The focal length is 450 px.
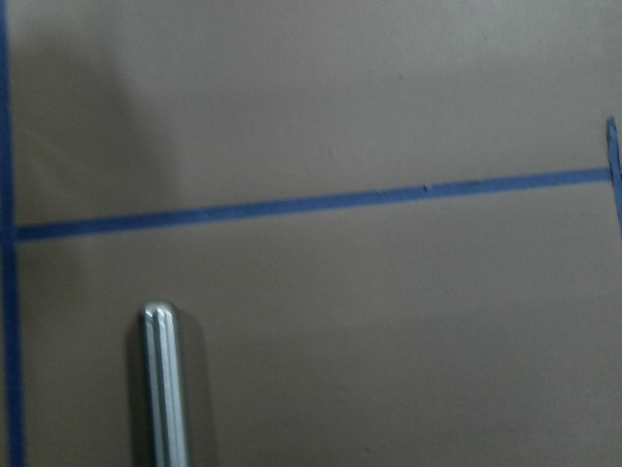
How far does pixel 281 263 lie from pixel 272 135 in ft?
0.261

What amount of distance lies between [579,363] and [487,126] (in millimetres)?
167

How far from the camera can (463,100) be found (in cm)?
30.0

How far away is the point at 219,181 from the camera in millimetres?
276

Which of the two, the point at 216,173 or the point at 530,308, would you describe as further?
the point at 530,308

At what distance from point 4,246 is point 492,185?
302mm

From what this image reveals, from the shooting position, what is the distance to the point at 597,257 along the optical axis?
0.305 meters

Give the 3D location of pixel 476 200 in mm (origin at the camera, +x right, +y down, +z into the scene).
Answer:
(108, -23, 296)

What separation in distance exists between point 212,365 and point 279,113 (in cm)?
15.8

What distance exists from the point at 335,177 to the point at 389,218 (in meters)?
0.042

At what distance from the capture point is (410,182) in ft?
0.949

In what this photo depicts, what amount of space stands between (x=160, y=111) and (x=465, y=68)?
0.654ft

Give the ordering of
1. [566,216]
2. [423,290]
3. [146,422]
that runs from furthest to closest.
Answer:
[566,216] > [423,290] > [146,422]

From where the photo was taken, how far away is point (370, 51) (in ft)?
0.962

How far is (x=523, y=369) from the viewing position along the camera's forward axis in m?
0.292

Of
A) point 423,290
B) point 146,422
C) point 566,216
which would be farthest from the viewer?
point 566,216

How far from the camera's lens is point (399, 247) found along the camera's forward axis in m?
0.284

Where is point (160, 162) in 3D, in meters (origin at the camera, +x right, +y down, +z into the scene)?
(-0.091, -0.044, 0.273)

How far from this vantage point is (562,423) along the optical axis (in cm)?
29.1

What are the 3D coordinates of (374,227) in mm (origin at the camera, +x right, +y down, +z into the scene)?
(40, -6, 283)

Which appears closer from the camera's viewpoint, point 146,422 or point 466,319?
point 146,422

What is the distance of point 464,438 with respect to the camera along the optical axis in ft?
0.921

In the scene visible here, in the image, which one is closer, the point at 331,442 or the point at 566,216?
the point at 331,442
